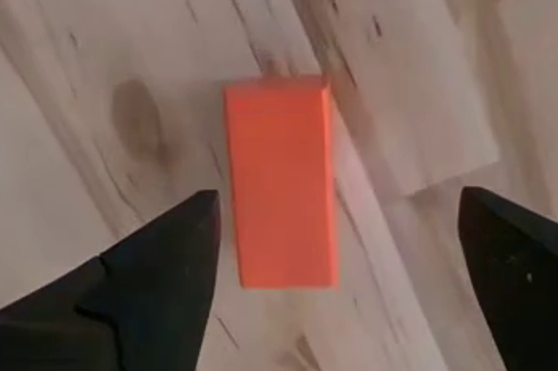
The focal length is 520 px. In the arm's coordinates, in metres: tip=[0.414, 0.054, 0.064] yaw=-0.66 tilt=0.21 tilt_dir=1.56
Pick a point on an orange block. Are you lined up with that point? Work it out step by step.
Orange block: pixel (277, 108)
Spot straight below the gripper: (355, 137)
Gap right in the picture ~ -0.021 m
Gap up in the picture ~ 0.014 m
Picture right, in the arm's axes = (cos(yaw), sin(yaw)) = (cos(-0.66), sin(-0.66)) = (0.790, -0.613)
Picture up, in the arm's axes = (-sin(yaw), cos(yaw)) = (0.613, 0.790)
Move = gap right * picture right + gap up * picture up = -0.021 * (0.790, -0.613) + 0.014 * (0.613, 0.790) = (-0.008, 0.024) m
New position = tip + move = (0.414, 0.054) + (-0.008, 0.024) = (0.406, 0.078) m
Length of the move = sqrt((-0.008)**2 + 0.024**2) = 0.025 m
Lined up (within 0.02 m)? 0.025 >= 0.02, so no
